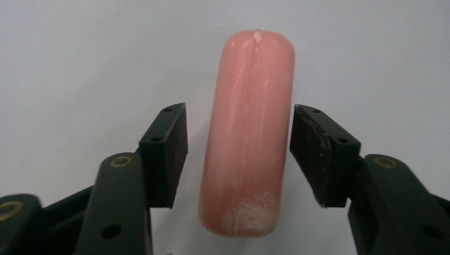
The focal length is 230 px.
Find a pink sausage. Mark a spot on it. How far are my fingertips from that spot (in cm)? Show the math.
Where the fingertips would meet: pixel (235, 117), depth ≈ 10.8 cm
Pink sausage: pixel (247, 140), depth ≈ 8.1 cm
Ahead = object depth − fingertip depth = 8.1 − 10.8 = -2.7 cm
Right of the fingertips ≈ 0.3 cm
Down from the fingertips ≈ 0.9 cm
Straight-line distance = √(ahead² + right² + down²) = √((-2.7)² + 0.3² + 0.9²) = 2.9 cm
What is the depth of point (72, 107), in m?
0.134
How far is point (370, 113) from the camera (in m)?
0.140
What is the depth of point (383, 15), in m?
0.150
